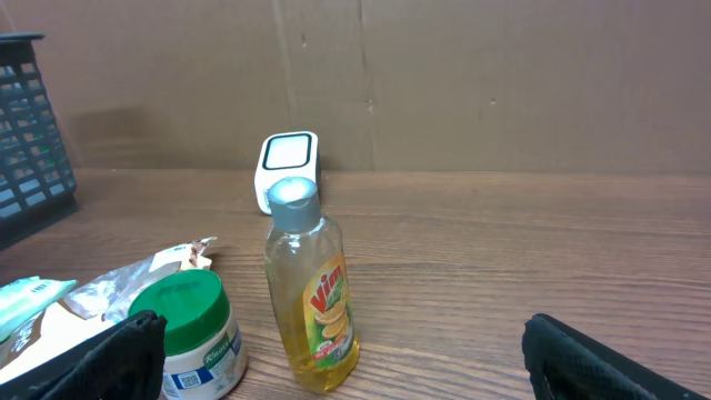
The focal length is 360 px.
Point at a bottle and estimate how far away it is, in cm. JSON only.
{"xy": [307, 278], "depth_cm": 22.7}
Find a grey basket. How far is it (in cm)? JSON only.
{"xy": [38, 185], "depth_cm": 55.7}
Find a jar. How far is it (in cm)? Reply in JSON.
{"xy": [186, 298], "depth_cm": 26.1}
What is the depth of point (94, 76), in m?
0.740
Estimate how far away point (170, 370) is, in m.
0.248
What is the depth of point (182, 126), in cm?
73.1
